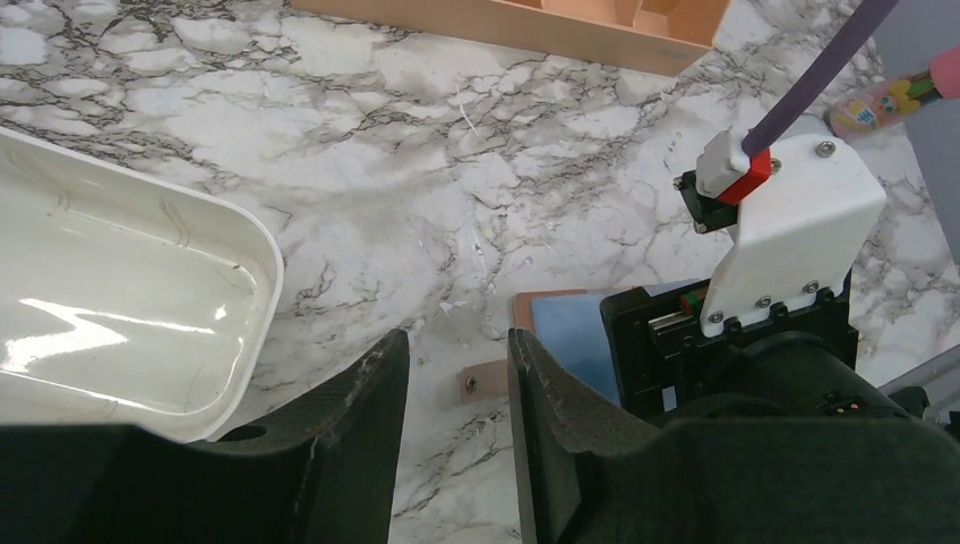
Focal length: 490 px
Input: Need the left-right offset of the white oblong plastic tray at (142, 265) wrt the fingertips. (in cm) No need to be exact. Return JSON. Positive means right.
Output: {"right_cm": -17}
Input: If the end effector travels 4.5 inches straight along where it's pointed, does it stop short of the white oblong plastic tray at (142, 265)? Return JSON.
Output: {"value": false}
